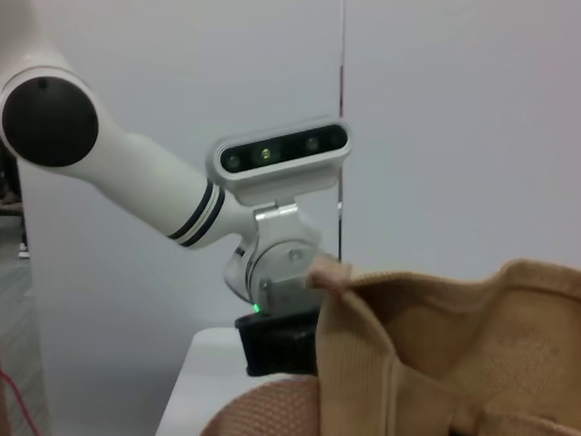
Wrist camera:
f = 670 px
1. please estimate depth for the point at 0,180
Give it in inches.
195.0 in
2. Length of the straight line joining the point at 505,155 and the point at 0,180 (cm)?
475.8 cm
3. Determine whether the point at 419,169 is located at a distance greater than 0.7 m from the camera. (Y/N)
Y
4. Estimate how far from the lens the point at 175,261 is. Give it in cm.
86.0 cm
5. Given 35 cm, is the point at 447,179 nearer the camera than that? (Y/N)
N
